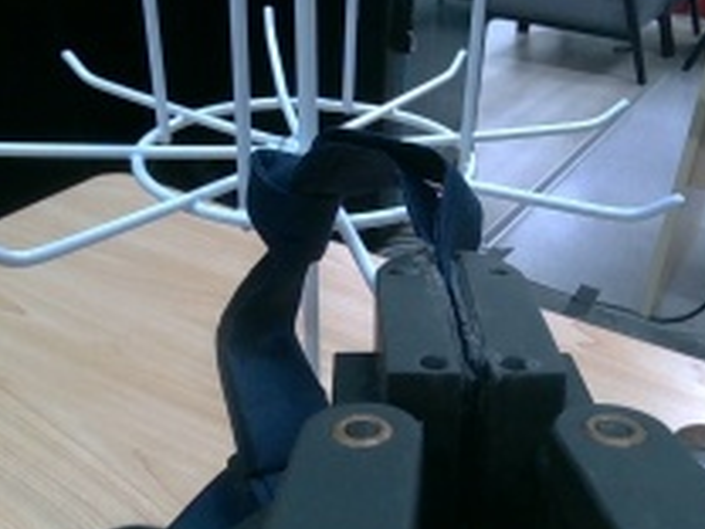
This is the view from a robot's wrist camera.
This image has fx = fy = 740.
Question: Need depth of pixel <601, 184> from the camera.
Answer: 217.7cm or so.

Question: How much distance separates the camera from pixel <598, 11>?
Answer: 295.7cm from the camera.

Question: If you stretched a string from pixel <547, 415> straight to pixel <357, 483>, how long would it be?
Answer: It comes to 2.6cm.

